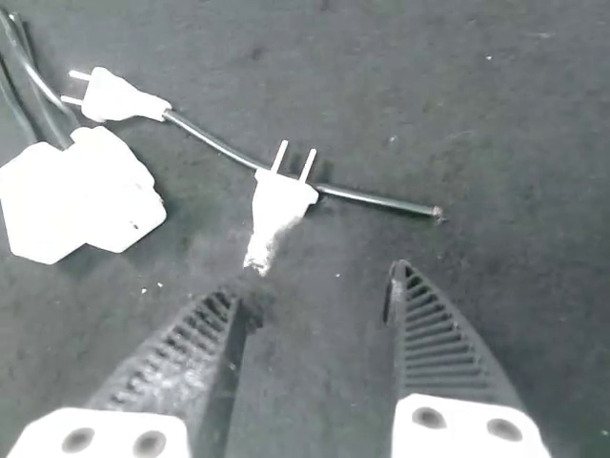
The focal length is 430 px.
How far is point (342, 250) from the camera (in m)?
0.165
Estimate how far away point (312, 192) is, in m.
0.167
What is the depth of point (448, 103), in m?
0.167
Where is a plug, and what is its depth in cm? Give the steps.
Position in the image: (111, 99)
Opposite edges: (103, 121), (125, 80)
Apparent size = √((125 - 103)² + (121 - 80)²) = 47 px
True size ≈ 2.2 cm
Depth = focal length · true size / apparent size = 430 · 2.2 / 47 = 20.1 cm
